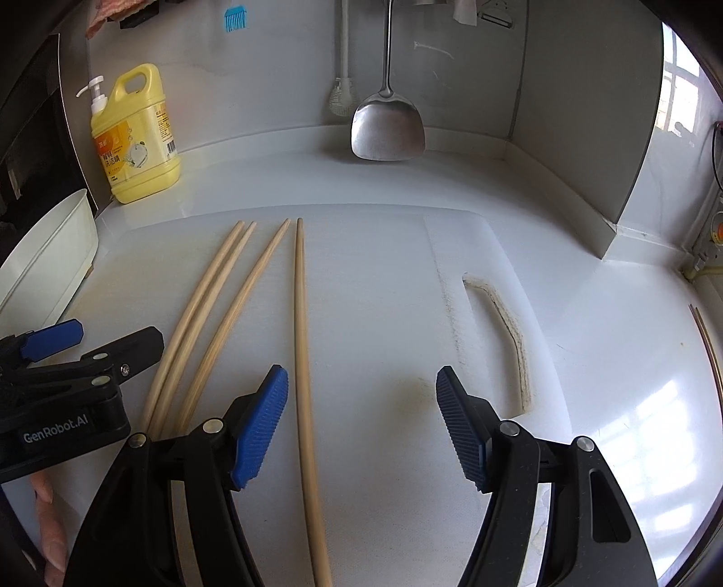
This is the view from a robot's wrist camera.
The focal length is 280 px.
- what is distance of pixel (541, 184) to the camera
Give it in centimetres. Digits only.
= 30.1
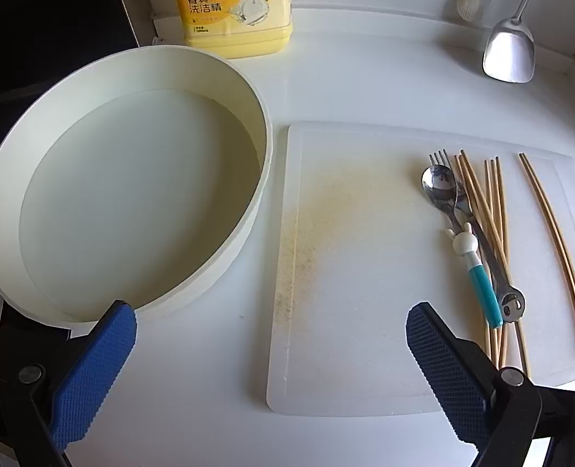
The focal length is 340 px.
- what is distance of pixel (65, 211) to the camera
Give it in centimetres. Digits only.
= 27.5
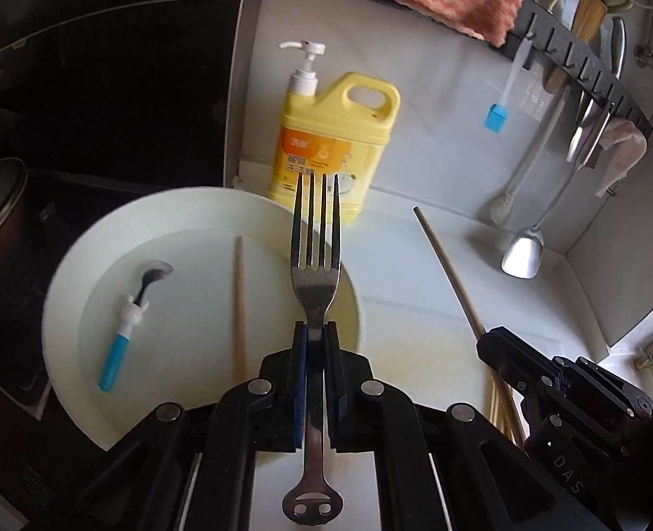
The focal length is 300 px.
- what is distance of pixel (188, 25) to the camera
Give it in centimetres. Digits only.
= 22.0
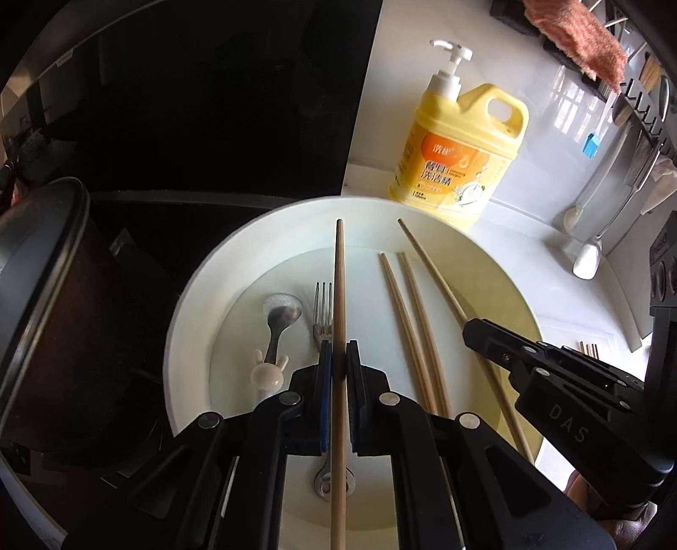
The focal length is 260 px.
- what is distance of pixel (178, 457) to the camera
Give it in centimetres. Digits only.
= 4.7
